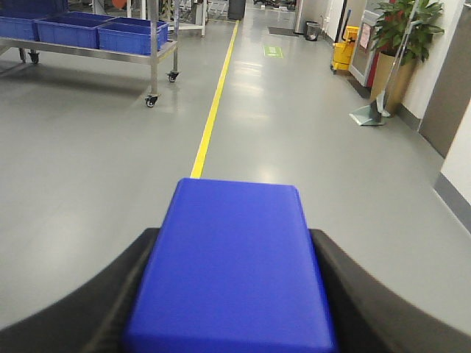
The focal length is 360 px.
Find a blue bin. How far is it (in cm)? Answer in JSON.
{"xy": [68, 31], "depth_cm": 274.2}
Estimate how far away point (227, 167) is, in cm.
219.6
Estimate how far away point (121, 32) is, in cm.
272.2
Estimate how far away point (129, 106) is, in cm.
285.9
